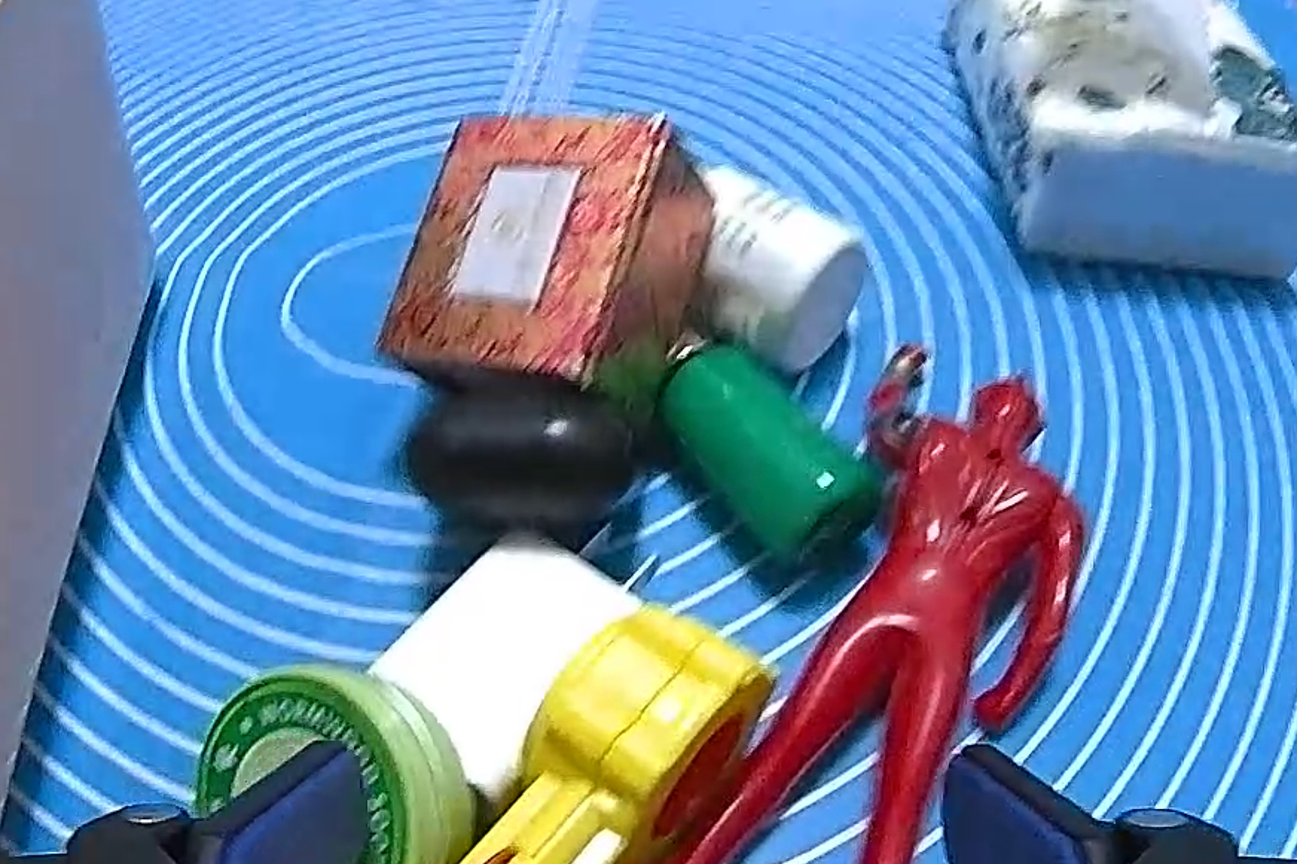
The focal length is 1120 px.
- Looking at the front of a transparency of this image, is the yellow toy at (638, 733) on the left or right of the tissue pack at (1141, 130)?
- left
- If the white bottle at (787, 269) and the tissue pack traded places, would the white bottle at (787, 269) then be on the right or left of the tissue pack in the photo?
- right
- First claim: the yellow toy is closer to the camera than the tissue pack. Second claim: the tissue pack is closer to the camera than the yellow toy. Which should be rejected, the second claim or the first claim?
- the second claim
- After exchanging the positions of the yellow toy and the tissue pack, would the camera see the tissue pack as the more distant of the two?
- no
